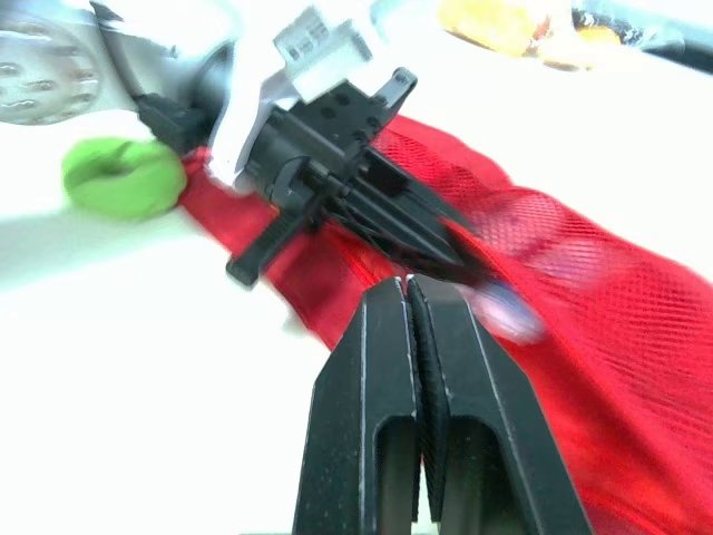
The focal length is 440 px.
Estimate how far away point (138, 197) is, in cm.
23.6
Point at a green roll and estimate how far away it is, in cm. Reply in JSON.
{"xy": [124, 178], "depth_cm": 23.2}
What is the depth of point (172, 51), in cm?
17.6
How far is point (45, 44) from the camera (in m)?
0.165
